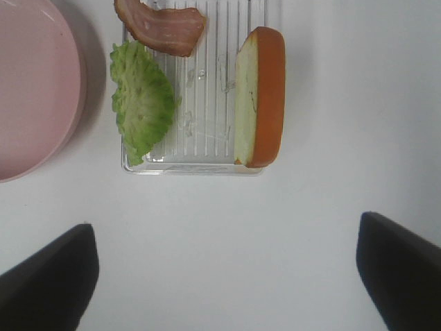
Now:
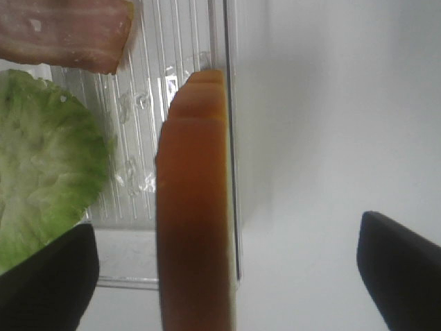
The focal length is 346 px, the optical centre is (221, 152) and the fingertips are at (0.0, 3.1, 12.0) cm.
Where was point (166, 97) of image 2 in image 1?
[216, 73]
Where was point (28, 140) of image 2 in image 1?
[135, 86]
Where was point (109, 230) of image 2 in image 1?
[166, 162]
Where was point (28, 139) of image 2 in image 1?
[136, 85]
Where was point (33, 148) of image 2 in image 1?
[136, 92]
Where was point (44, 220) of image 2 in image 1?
[134, 139]
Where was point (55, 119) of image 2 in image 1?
[148, 80]
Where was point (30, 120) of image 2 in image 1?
[137, 75]
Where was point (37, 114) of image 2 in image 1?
[141, 73]
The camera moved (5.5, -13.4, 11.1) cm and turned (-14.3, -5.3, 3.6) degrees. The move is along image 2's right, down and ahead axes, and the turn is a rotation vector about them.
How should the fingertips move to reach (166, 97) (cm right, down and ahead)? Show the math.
Match in image 1: (216, 73)
Lens distortion: small
Without the rotation = (216, 73) rotated by (14.3, 5.3, -3.6) degrees = (241, -26)
Disparity in y = -26 - 97 = -123 px
Pixels from centre = -26 - 152 = -178 px
Depth = (focal length × move down - pixels from centre × move ahead) / disparity = (346 × (-13.4) - (-178) × 11.1) / (-123) = (-4636.4 - (-1975.8)) / (-123) = -2660.6 / (-123) = 21.6 cm
Right of the camera = (x - centre x) × depth / focal length = (166 - 221) × 21.6 / 346 = -3.4 cm
Down from the camera = (y - centre y) × depth / focal length = (97 - 152) × 21.6 / 346 = -3.4 cm
From the fingertips = (right, down, depth) - fingertips = (-3.4, -3.4, 21.6) - (0.0, 3.1, 12.0) = (-3.4, -6.5, 9.6) cm
Is that point where the fingertips would close? no
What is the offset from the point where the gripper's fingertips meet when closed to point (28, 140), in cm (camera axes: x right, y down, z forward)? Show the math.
Match in image 1: (135, 86)
Lens distortion: small
Without the rotation = (135, 86) rotated by (14.3, 5.3, -3.6) degrees = (156, -3)
Disparity in y = -3 - 140 = -143 px
Pixels from centre = -3 - 152 = -155 px
Depth = (focal length × move down - pixels from centre × move ahead) / disparity = (346 × (-13.4) - (-155) × 11.1) / (-143) = (-4636.4 - (-1720.5)) / (-143) = -2915.9 / (-143) = 20.4 cm
Right of the camera = (x - centre x) × depth / focal length = (28 - 221) × 20.4 / 346 = -11.4 cm
Down from the camera = (y - centre y) × depth / focal length = (140 - 152) × 20.4 / 346 = -0.7 cm
From the fingertips = (right, down, depth) - fingertips = (-11.4, -0.7, 20.4) - (0.0, 3.1, 12.0) = (-11.4, -3.8, 8.4) cm
Is that point where the fingertips would close? no
